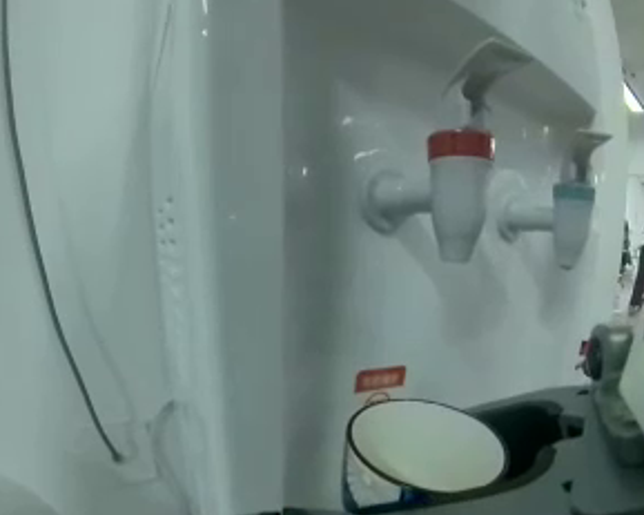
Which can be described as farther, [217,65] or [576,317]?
[576,317]

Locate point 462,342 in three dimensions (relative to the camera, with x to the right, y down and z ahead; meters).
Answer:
(0.089, 0.050, 0.202)

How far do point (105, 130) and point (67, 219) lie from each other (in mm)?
93

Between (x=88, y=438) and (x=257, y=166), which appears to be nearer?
(x=257, y=166)

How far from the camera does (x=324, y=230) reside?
0.148 metres

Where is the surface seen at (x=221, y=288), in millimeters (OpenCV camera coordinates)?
(-30, 9, 97)

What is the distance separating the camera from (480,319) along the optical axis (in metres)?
0.209

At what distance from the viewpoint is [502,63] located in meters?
0.107

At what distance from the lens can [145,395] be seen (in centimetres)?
32.2

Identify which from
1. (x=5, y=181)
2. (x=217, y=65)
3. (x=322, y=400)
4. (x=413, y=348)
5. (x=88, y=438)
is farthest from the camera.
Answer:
(x=88, y=438)

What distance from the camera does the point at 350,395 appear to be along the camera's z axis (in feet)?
0.530

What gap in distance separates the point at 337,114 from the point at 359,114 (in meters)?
0.012

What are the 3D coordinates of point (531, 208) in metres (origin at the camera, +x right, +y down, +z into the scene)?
(0.131, -0.035, 0.204)

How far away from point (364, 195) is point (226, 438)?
0.387 ft

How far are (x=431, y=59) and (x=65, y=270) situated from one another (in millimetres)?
339

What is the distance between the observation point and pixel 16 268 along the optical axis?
252mm

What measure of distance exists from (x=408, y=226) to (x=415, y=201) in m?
0.024

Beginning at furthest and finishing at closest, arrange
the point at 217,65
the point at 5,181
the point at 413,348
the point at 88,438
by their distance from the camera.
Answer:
the point at 88,438
the point at 5,181
the point at 413,348
the point at 217,65

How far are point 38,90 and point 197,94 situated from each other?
30.2 centimetres

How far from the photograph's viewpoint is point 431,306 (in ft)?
0.604

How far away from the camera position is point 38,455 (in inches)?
9.98

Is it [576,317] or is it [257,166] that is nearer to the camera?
[257,166]

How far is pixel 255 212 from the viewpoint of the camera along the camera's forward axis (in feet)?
0.328
